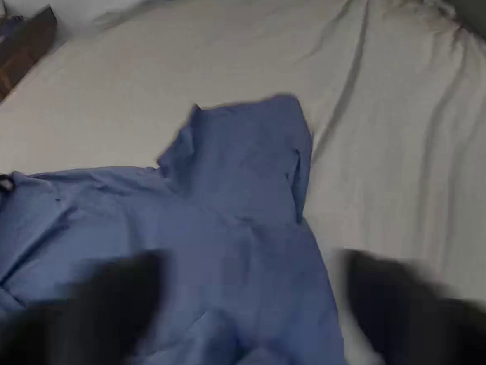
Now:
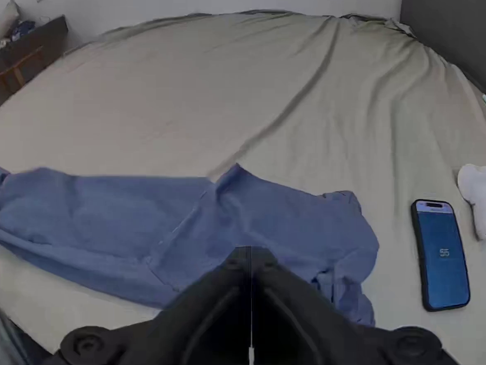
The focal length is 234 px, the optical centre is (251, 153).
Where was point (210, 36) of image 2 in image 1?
[198, 25]
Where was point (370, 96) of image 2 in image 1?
[419, 157]
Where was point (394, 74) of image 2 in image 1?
[451, 101]
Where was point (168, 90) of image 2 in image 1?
[123, 135]
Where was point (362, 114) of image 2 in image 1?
[403, 208]
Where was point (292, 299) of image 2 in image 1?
on the gripper
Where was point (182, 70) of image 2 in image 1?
[147, 94]
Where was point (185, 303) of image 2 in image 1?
on the gripper
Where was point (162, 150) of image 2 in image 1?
hidden
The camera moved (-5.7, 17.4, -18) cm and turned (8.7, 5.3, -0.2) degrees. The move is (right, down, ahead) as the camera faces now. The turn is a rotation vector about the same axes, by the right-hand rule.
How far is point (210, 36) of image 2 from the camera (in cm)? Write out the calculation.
Same point in image 1: (198, 25)
Lens distortion: too large to triangulate
Depth by eye ≈ 84.8 cm
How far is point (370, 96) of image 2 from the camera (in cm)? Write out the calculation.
Same point in image 1: (419, 157)
Lens distortion: too large to triangulate
Depth by eye ≈ 46.5 cm
